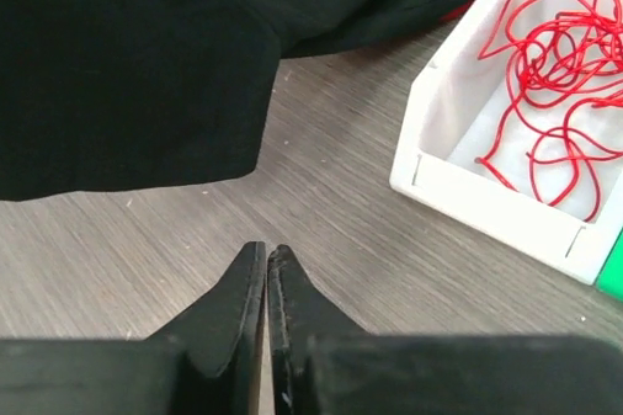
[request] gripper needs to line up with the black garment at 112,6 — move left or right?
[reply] left
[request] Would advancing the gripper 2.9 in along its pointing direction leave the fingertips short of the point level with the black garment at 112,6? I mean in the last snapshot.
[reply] yes
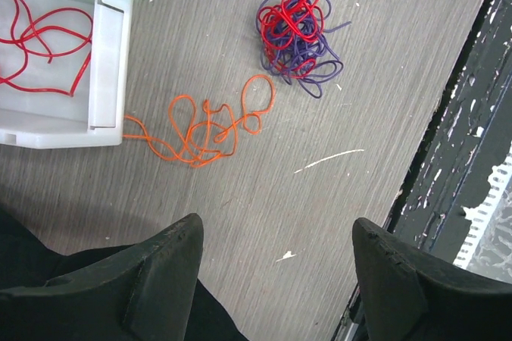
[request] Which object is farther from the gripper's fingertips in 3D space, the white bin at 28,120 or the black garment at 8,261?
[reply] the white bin
